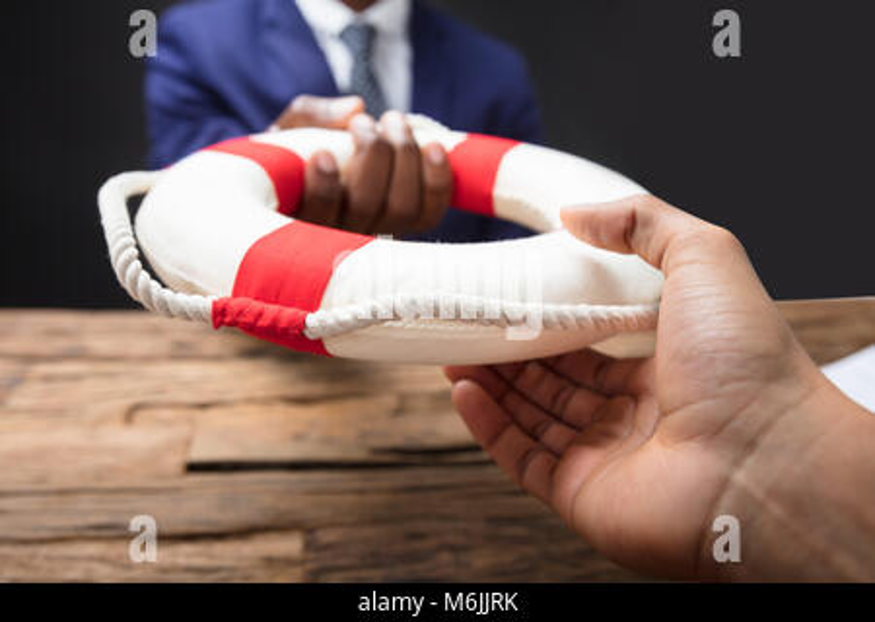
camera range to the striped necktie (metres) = 1.25
